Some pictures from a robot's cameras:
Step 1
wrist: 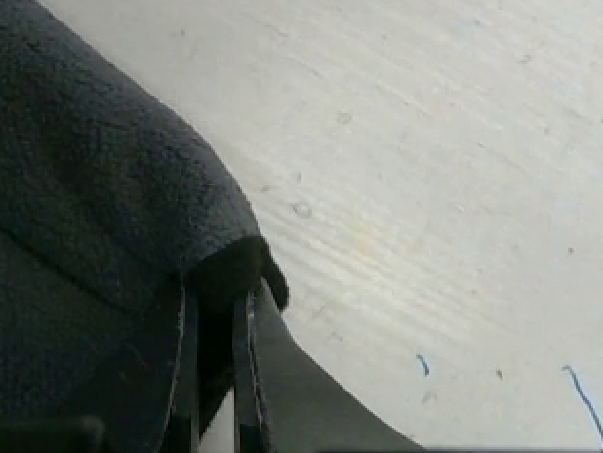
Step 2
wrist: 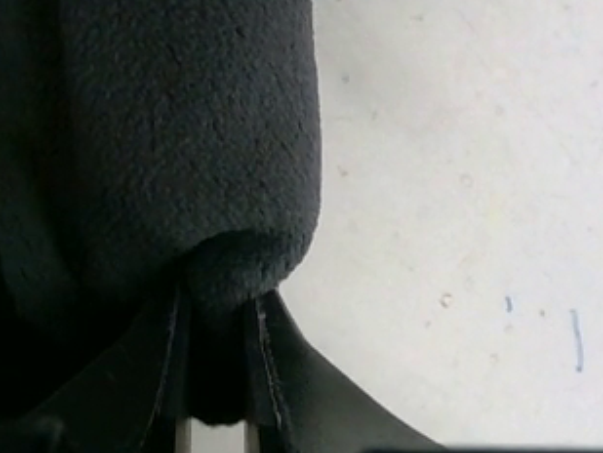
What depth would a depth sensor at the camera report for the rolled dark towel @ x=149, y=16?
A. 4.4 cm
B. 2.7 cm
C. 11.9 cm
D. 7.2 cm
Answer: C. 11.9 cm
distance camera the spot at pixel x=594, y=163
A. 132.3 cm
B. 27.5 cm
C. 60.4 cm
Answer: B. 27.5 cm
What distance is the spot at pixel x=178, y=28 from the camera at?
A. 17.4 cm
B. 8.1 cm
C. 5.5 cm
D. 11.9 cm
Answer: D. 11.9 cm
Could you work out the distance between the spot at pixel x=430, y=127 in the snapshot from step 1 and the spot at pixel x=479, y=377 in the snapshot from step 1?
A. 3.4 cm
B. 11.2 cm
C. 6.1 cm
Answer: C. 6.1 cm
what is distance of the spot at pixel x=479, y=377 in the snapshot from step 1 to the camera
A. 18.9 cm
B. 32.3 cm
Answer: A. 18.9 cm
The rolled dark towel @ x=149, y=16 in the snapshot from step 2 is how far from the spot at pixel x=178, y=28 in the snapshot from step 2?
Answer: 0.5 cm
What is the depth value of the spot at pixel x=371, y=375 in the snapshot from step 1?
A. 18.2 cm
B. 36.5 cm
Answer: A. 18.2 cm
